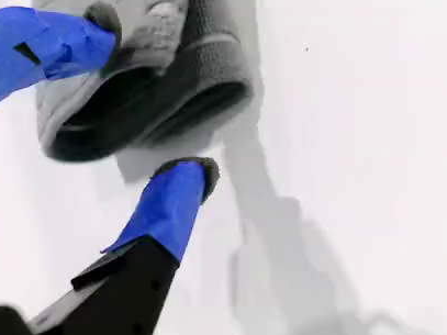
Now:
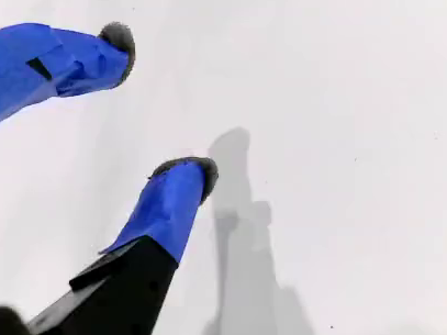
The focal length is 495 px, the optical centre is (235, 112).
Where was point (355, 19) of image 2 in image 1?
[310, 114]
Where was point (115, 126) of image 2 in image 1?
[103, 227]
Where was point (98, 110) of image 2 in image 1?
[80, 213]
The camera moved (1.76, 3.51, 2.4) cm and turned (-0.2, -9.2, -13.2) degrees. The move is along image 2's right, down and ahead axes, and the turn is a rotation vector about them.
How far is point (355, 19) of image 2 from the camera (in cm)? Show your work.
In image 1: (310, 114)
Lens distortion: small
Corrected for the turn = (310, 114) rotated by (0.2, 9.2, 13.2) degrees = (391, 139)
Shift in y = 139 − 19 = 120 px
Pixels from centre = 139 − 112 = 27 px
Depth = (focal length × move down − pixels from centre × move ahead) / shift = (495 × 3.51 − 27 × 2.4) / 120 = (1737.45 − 64.8) / 120 = 1672.65 / 120 = 13.9 cm
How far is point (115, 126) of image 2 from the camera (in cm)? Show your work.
In image 1: (103, 227)
Lens distortion: small
Corrected for the turn = (103, 227) rotated by (0.2, 9.2, 13.2) degrees = (163, 198)
Shift in y = 198 − 126 = 72 px
Pixels from centre = 198 − 112 = 86 px
Depth = (focal length × move down − pixels from centre × move ahead) / shift = (495 × 3.51 − 86 × 2.4) / 72 = (1737.45 − 206.4) / 72 = 1531.05 / 72 = 21.3 cm
